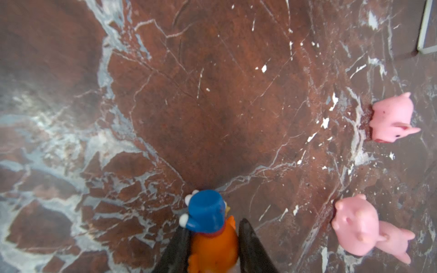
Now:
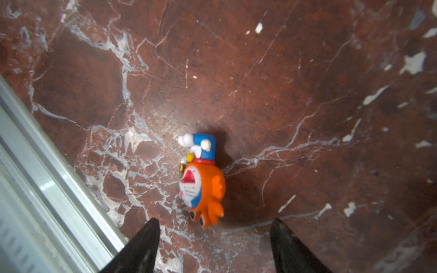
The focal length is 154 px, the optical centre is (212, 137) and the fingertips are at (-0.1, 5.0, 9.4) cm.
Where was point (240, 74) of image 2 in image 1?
[247, 101]
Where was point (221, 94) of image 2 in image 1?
[230, 114]
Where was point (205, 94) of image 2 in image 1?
[216, 110]
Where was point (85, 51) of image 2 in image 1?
out of view
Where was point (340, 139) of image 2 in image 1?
[296, 163]
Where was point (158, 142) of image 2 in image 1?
[149, 155]
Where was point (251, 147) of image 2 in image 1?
[247, 166]
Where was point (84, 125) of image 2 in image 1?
out of view
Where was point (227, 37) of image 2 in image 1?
[242, 64]
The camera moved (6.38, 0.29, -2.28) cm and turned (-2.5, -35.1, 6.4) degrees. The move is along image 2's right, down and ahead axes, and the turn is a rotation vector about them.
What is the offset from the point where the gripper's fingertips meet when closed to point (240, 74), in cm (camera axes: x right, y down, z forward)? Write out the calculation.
Match in image 1: (247, 101)
Lens distortion: small
Corrected for the turn = (247, 101) rotated by (2.5, 35.1, -6.4) degrees = (376, 63)
Disparity in x = 376 − 240 = 136 px
Pixels from centre = 376 − 212 = 164 px
Depth = (focal length × move right − pixels from centre × move ahead) / disparity = (154 × 6.38 − 164 × (-2.28)) / 136 = (982.52 − (-373.92)) / 136 = 1356.44 / 136 = 10.0 cm
Right of the camera ≈ 1.8 cm
Down from the camera ≈ -3.8 cm
Offset = (right, down, depth) − fingertips = (1.8, -3.8, 10.0) − (-0.1, 5.0, 9.4) = (1.9, -8.8, 0.6) cm
Is that point where the fingertips would close? no
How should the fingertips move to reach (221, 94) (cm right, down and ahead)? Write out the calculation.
Match in image 1: (230, 114)
Lens distortion: small
Corrected for the turn = (230, 114) rotated by (2.5, 35.1, -6.4) degrees = (345, 89)
Disparity in x = 345 − 221 = 124 px
Pixels from centre = 345 − 212 = 133 px
Depth = (focal length × move right − pixels from centre × move ahead) / disparity = (154 × 6.38 − 133 × (-2.28)) / 124 = (982.52 − (-303.24)) / 124 = 1285.76 / 124 = 10.4 cm
Right of the camera ≈ 0.6 cm
Down from the camera ≈ -2.7 cm
Offset = (right, down, depth) − fingertips = (0.6, -2.7, 10.4) − (-0.1, 5.0, 9.4) = (0.7, -7.7, 1.0) cm
Is that point where the fingertips would close? no
